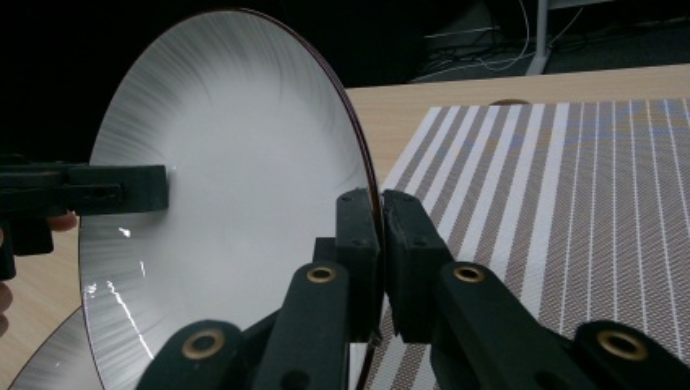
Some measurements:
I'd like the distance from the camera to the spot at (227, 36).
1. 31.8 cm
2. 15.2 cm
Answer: 2. 15.2 cm
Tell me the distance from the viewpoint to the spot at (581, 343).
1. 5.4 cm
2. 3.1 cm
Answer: 1. 5.4 cm
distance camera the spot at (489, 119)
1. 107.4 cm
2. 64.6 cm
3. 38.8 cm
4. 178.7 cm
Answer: 3. 38.8 cm
